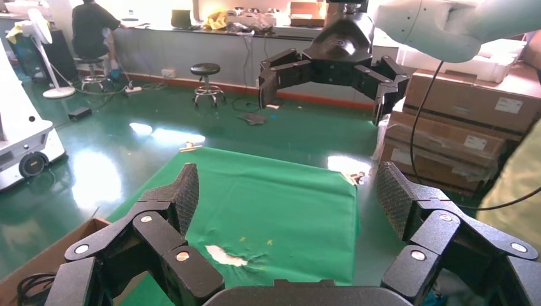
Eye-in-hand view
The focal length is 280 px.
[request] Compare the depth of the point at x=281, y=198 and the surface at x=76, y=199. Which is farther?
[reply] The surface at x=76, y=199 is the farther one.
[request] For this image, determine the depth of the surface at x=154, y=161. Answer in m.
[reply] Looks like 2.32 meters.
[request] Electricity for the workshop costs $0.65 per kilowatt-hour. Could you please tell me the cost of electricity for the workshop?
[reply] Electricity for the workshop costs $0.65 per kilowatt-hour.
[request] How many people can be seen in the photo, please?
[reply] One person
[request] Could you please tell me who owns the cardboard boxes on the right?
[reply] I'm afraid the photo can't tell me who owns the cardboard boxes.
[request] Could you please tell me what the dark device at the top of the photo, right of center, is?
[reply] A robotic gripper
[request] In this picture, how far from the camera is the surface at x=153, y=152? Answer in m.
[reply] 2.43 meters.
[request] From the camera's point of view, is the surface at x=178, y=32 more than 2 meters away?
[reply] yes
